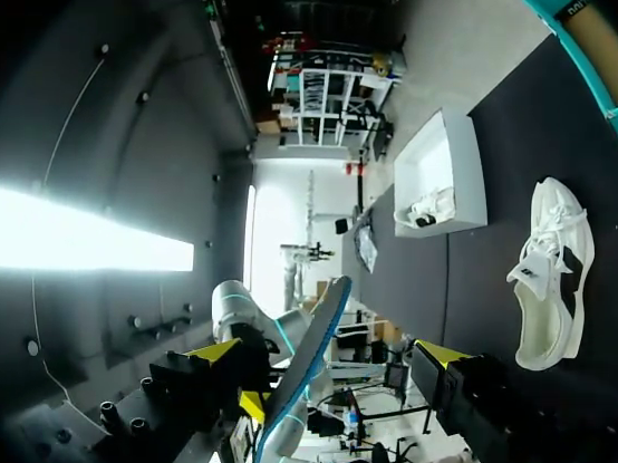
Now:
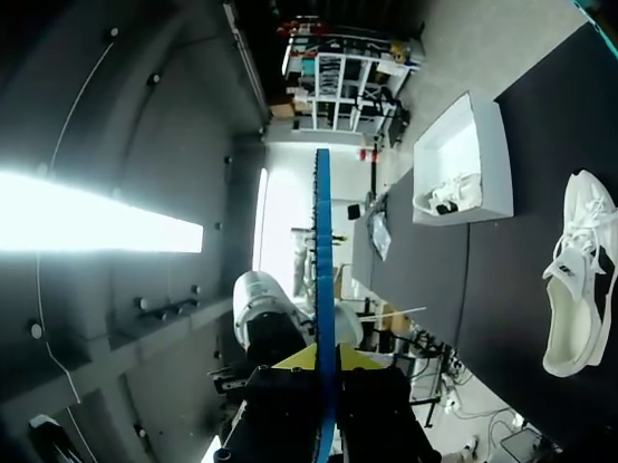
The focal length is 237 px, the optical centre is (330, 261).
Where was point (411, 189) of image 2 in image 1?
[392, 203]
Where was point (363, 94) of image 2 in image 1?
[347, 108]
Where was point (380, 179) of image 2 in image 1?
[367, 192]
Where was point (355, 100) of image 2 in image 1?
[339, 115]
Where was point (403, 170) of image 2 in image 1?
[387, 183]
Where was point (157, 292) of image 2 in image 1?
[151, 311]
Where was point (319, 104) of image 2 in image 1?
[304, 119]
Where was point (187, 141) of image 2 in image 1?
[176, 159]
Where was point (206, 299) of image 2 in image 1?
[199, 317]
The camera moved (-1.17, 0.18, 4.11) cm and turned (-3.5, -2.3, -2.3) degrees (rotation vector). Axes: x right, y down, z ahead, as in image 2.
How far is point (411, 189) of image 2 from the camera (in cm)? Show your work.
Same point in image 1: (392, 203)
Lens distortion: too large to triangulate
Depth by eye ≈ 103.6 cm
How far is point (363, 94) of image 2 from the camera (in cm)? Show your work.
Same point in image 1: (347, 108)
Lens distortion: too large to triangulate
Depth by eye ≈ 336.7 cm
